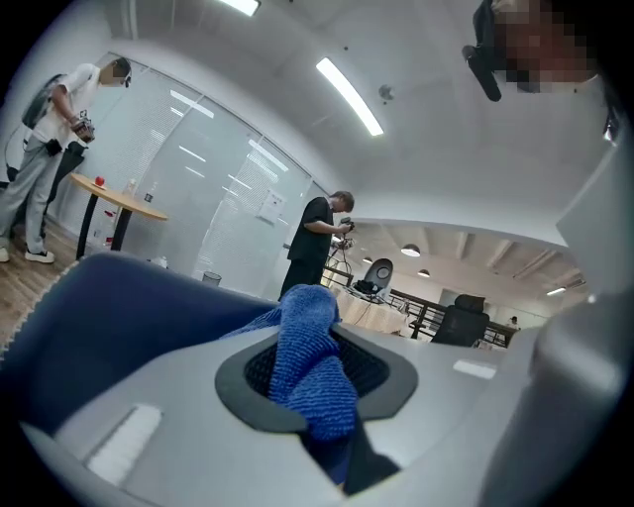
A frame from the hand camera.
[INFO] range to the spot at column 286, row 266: 269.2 cm
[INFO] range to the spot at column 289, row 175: 236.9 cm
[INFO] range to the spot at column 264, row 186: 213.5 cm
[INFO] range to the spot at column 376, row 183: 292.6 cm
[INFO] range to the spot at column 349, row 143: 273.6 cm
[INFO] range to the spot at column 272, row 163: 213.7 cm
